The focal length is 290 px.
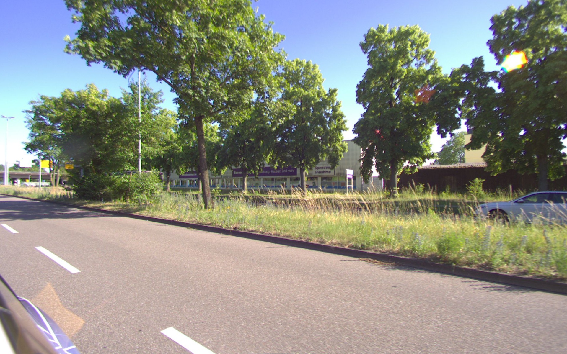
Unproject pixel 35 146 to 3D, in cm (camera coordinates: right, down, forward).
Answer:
(-2403, -281, 2904)

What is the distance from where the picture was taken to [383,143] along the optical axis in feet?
79.0

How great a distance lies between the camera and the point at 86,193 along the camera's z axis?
1901 cm

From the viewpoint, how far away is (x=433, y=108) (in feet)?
74.9

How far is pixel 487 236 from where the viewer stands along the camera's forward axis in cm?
574

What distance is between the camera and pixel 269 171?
1890 inches

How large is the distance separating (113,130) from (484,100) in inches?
974

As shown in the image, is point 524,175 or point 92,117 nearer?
point 92,117

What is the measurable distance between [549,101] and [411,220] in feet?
48.0

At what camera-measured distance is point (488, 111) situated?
67.0 feet

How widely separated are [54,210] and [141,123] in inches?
260

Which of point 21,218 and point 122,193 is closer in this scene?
point 21,218

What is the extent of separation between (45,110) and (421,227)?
3729 cm

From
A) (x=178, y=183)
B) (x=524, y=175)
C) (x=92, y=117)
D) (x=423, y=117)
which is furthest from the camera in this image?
(x=178, y=183)

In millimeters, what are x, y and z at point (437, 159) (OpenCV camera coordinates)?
(14546, -1504, 27005)

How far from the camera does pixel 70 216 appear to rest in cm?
1282

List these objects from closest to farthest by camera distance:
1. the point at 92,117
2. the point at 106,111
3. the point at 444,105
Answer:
the point at 92,117 → the point at 106,111 → the point at 444,105

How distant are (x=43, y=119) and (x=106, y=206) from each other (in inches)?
942

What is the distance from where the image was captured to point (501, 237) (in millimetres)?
5571

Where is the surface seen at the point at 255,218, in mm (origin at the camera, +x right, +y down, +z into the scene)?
(-747, 1315, 9428)

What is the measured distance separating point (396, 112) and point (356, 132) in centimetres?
450

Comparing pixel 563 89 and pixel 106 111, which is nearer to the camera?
pixel 563 89

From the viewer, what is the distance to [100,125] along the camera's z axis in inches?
830
